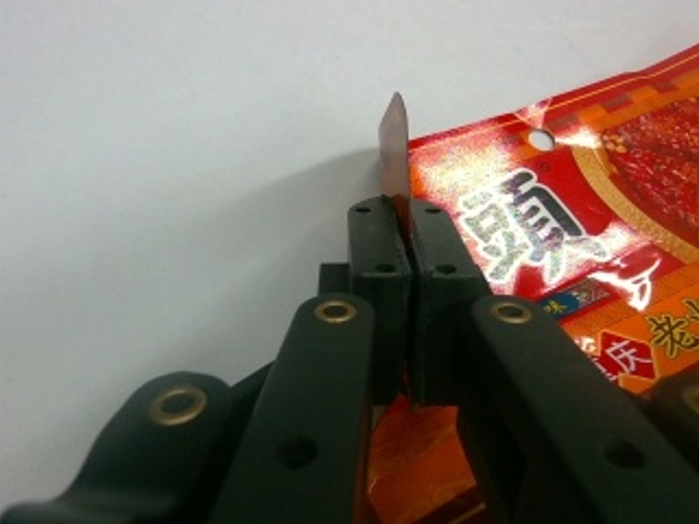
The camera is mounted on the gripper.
- how far is pixel 586,335 from pixel 239,156 in real life
A) 13.0 in
B) 3.6 in
C) 6.8 in
- B)
- How far from pixel 217,370 is pixel 518,105?
A) 2.0 in
B) 4.5 in
- B)
- Of pixel 586,335 and pixel 518,105, is the latter farther from the camera?
A) Yes
B) No
- A)
